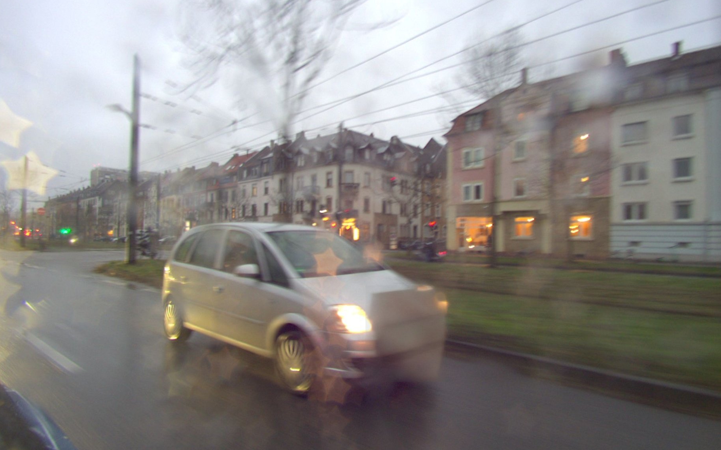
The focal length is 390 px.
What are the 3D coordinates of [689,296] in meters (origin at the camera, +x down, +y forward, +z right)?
(1.73, 9.97, 8.18)

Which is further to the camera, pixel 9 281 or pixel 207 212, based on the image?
pixel 207 212

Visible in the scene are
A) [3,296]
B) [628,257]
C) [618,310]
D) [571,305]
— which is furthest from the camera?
[628,257]

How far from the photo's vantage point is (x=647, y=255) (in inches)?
1204

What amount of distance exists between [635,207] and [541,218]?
22.8 ft

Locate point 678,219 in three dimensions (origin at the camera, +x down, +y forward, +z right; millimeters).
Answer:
(-408, 29801, 23654)

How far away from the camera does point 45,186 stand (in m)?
32.8

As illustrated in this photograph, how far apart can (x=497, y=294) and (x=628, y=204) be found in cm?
2848

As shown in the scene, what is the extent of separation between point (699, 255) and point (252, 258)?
35.1 metres

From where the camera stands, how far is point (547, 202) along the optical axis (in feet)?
114

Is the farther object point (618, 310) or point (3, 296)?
point (3, 296)

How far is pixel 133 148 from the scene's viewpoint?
51.6 ft

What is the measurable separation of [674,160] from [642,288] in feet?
80.2

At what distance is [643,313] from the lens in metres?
7.24

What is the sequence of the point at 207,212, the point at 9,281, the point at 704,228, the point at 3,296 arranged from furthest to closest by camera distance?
the point at 207,212 → the point at 704,228 → the point at 9,281 → the point at 3,296

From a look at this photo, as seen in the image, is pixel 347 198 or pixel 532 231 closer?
pixel 532 231

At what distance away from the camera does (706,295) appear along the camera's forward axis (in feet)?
34.0

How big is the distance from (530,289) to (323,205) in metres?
46.7

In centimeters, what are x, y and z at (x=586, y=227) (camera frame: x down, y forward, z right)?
(27, 3765, 2133)

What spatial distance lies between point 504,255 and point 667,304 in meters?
30.2

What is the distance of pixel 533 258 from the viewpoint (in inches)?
1257

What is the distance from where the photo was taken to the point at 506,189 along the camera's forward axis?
3719cm

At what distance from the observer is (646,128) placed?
1225 inches
